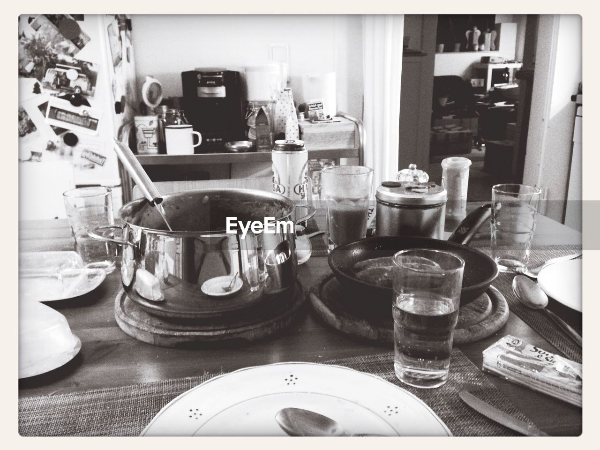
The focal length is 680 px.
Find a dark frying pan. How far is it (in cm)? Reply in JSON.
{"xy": [394, 244], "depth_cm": 91.1}
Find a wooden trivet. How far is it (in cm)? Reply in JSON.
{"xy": [383, 323], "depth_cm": 79.1}
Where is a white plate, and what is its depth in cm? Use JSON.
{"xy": [295, 389], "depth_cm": 70.9}
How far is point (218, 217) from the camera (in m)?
0.906
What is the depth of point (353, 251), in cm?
91.1
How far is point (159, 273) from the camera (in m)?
0.766
